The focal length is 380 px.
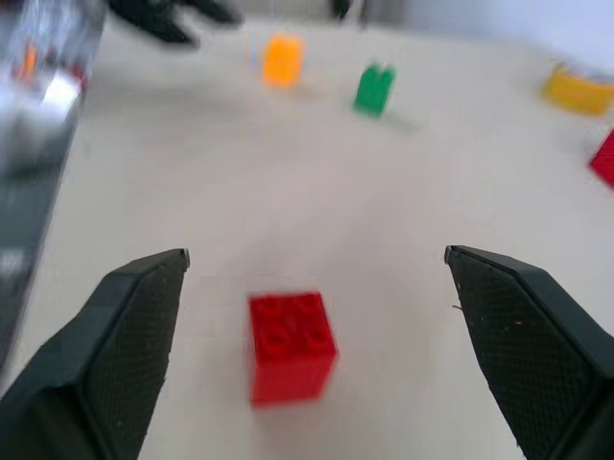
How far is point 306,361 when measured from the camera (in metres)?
0.137

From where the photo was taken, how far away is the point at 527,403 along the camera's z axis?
0.227ft

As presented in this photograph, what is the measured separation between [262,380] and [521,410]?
9.2 centimetres

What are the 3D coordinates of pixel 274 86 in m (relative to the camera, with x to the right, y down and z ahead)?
(-0.029, -0.152, 0.404)

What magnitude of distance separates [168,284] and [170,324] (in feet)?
0.034

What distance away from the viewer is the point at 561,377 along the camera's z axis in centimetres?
6.2

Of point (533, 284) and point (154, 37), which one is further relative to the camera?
point (154, 37)

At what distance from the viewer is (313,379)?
148mm

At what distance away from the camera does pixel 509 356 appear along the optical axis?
0.074 metres

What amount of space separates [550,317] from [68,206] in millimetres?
245

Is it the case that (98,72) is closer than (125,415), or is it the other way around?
(125,415)

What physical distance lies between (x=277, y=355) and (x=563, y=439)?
0.092 meters

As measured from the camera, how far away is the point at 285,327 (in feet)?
0.478

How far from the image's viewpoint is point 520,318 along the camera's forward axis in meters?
0.071

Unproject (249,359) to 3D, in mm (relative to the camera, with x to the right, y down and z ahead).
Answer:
(-23, 58, 167)

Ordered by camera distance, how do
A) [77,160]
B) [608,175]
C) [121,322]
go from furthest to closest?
[608,175]
[77,160]
[121,322]

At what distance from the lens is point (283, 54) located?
0.393m

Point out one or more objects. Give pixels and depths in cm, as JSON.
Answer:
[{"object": "red cube", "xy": [290, 343], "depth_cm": 14.0}]
